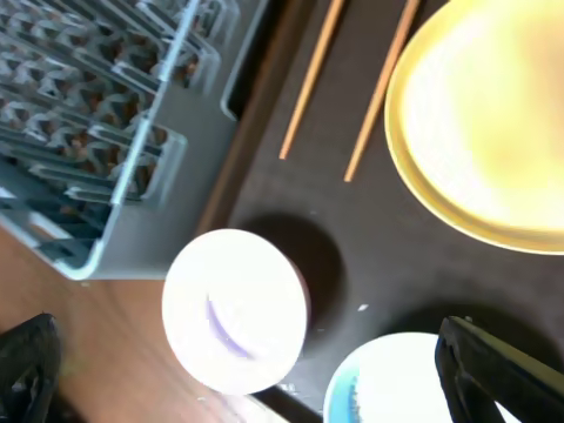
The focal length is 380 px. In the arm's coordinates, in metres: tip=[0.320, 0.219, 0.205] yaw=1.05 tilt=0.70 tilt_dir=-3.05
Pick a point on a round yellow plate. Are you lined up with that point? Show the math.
Round yellow plate: at (503, 103)
Going straight down, the gripper lands at: (368, 289)
Error right in the image ≈ 0.093 m
Error up in the image ≈ 0.125 m
Image right, in the arm's axes = (cos(yaw), sin(yaw)) = (cos(1.05), sin(1.05)) = (0.498, 0.867)
Image up, in the arm's axes = (-sin(yaw), cos(yaw)) = (-0.867, 0.498)
Move = error right × image right + error up × image up = 0.093 × (0.498, 0.867) + 0.125 × (-0.867, 0.498) = (-0.062, 0.143) m
New position = tip + move = (0.320, 0.219) + (-0.062, 0.143) = (0.258, 0.362) m
Length of the move = √((-0.062)² + 0.143²) = 0.156 m
Lined up (within 0.02 m)? 0.156 ≥ 0.02, so no
